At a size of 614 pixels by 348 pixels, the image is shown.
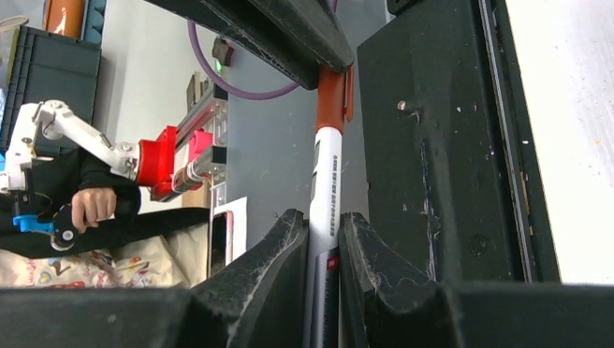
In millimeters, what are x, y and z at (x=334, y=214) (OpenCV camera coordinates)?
(9, 13, 132)

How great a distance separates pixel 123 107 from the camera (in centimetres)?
238.2

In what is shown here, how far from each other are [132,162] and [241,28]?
2.862ft

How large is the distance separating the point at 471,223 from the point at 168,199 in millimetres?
850

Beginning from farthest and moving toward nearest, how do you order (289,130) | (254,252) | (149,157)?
(149,157) > (289,130) > (254,252)

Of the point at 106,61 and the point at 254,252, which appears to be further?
the point at 106,61

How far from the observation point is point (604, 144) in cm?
20.9

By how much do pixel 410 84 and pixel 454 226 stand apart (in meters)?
0.127

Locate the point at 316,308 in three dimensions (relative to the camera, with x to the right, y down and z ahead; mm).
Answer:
(3, 35, 108)

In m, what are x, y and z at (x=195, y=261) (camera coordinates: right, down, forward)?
(-0.265, 0.208, 0.987)

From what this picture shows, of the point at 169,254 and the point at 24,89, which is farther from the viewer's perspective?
the point at 24,89

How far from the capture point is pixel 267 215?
0.555 meters

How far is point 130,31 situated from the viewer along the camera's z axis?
8.272 ft

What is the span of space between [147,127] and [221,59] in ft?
5.967

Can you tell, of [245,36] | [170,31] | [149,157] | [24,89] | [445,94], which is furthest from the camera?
[170,31]

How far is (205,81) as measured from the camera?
2.428 metres

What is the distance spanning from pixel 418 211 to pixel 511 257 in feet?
0.271

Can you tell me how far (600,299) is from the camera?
1.22 inches

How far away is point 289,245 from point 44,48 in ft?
8.331

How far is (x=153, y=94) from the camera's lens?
2.479 meters

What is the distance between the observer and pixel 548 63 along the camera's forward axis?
0.240m

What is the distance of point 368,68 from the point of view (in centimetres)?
39.1

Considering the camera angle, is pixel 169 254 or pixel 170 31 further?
pixel 170 31
